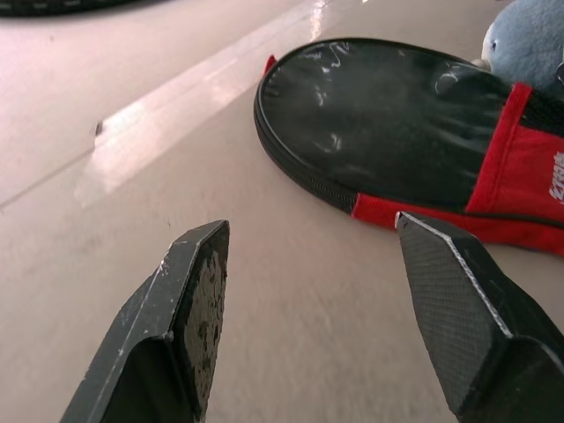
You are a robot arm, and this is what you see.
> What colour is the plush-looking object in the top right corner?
It is a greyish blue.
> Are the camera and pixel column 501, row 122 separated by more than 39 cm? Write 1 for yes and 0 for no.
0
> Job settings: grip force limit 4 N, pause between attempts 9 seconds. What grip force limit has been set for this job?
The grip force limit is set to 4 N.
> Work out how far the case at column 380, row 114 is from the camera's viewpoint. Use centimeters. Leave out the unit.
21.3
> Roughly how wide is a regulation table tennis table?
About 1.5 metres
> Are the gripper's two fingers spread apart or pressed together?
The two fingers are spread apart with a wide gap between them.
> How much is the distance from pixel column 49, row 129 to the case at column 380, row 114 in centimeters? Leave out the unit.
19.4
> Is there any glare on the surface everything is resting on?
Yes, there is a bright patch of reflected light near the top of the picture.
